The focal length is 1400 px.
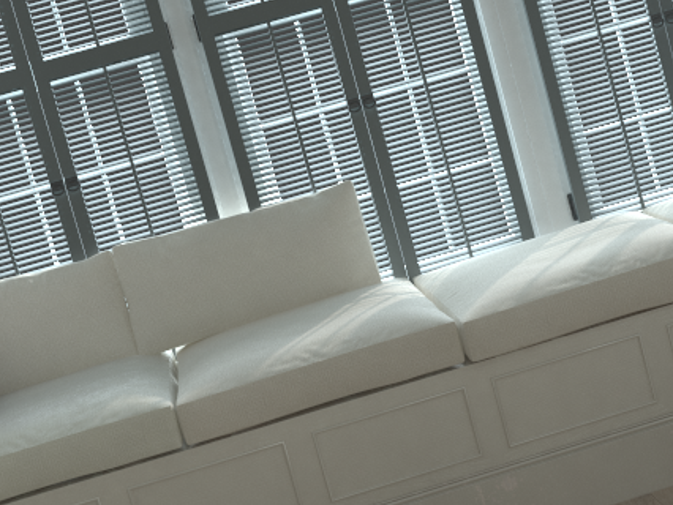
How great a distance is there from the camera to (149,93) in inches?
170

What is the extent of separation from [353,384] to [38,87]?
4.55ft

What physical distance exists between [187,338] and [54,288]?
43 cm

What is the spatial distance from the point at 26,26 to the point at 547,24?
1634 mm

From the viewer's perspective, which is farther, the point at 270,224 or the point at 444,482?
the point at 270,224

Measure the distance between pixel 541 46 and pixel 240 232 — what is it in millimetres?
1127

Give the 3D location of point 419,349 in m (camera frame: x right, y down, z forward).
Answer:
(0.22, 0.26, 3.75)

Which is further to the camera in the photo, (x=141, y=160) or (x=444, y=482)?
(x=141, y=160)

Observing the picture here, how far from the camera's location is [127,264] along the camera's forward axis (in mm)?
4300

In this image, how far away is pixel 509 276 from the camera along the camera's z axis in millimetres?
3962

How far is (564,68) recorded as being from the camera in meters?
4.48

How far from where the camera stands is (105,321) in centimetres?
427

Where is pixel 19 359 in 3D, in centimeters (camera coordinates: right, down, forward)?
(-95, 32, 423)

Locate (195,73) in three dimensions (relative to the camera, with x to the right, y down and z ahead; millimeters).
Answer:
(-445, -564, 4379)

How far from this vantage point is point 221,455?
3.74 metres

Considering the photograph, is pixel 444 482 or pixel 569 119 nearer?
pixel 444 482

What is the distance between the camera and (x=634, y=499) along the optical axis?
12.7ft

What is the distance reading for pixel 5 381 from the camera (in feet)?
13.9

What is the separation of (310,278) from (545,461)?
93 centimetres

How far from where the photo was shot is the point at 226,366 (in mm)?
3839

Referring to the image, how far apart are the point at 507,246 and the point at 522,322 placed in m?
0.66
